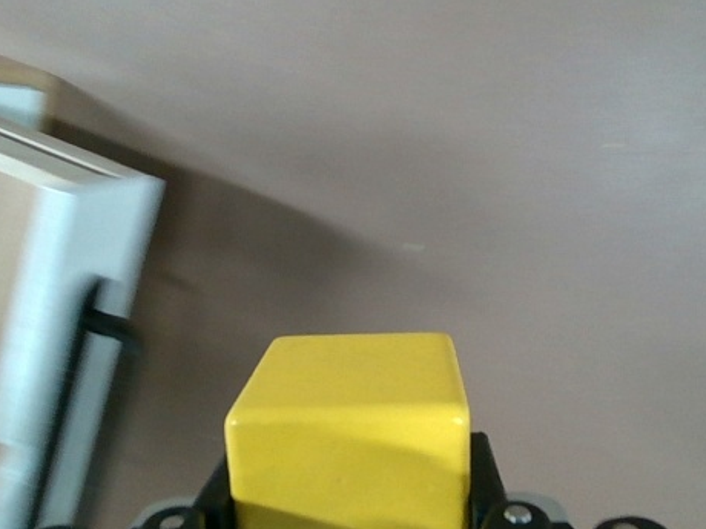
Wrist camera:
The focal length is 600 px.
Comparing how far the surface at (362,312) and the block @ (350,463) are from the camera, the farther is the surface at (362,312).
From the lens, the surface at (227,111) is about 45.2 cm away.
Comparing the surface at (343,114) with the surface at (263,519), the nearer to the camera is the surface at (263,519).
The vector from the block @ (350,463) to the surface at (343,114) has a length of 34.4 cm.
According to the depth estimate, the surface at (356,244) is 45.0 cm from the camera.
